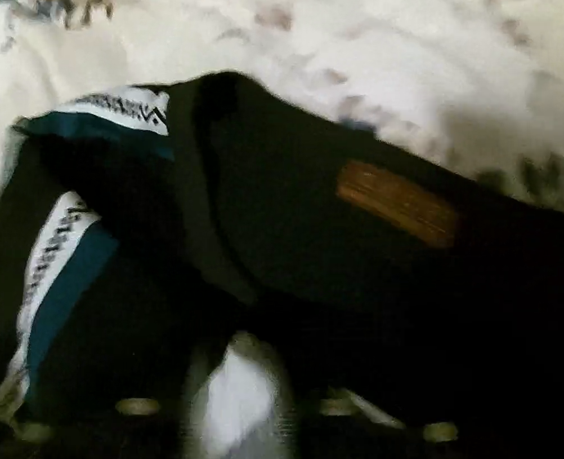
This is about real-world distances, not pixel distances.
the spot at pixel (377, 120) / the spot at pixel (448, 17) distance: 73 mm.
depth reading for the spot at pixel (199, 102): 158 mm.
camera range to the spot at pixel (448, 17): 136 mm.
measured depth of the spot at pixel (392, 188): 141 mm.
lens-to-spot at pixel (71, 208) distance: 163 mm.
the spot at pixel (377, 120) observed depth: 148 mm.
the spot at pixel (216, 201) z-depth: 163 mm.
